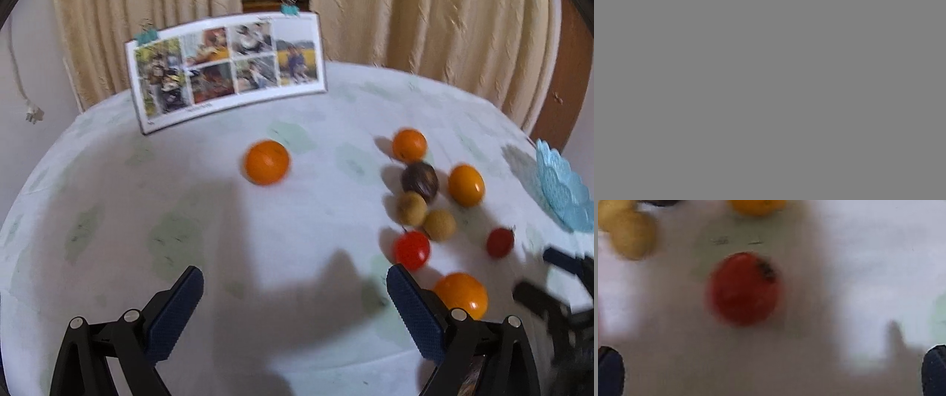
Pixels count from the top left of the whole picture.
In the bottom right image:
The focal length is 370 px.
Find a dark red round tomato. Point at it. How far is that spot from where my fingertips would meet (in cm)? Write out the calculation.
Where the fingertips would meet: at (772, 348), depth: about 12.9 cm
Dark red round tomato: at (743, 289), depth: about 13.7 cm
Ahead = object depth - fingertip depth = 13.7 - 12.9 = 0.8 cm
Right of the fingertips: about -1.1 cm
Down from the fingertips: about -2.1 cm
Total distance = sqrt(ahead^2 + right^2 + down^2) = sqrt(0.8^2 + (-1.1)^2 + (-2.1)^2) = 2.5 cm
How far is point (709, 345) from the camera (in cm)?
14.8
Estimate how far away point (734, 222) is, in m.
0.192
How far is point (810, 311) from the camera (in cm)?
15.2
